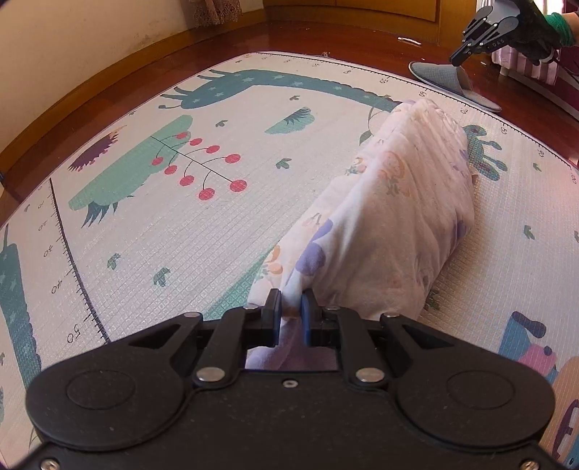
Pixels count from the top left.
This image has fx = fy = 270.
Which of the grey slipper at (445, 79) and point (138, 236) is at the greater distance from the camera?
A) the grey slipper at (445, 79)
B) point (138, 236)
A
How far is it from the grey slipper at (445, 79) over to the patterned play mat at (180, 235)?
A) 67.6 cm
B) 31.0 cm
A
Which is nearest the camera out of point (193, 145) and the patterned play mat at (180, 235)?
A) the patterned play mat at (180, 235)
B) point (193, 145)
A
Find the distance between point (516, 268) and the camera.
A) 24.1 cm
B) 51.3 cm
A
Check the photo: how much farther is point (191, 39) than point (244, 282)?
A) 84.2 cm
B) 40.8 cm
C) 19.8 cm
A
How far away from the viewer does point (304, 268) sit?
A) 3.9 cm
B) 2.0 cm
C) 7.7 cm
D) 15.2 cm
D
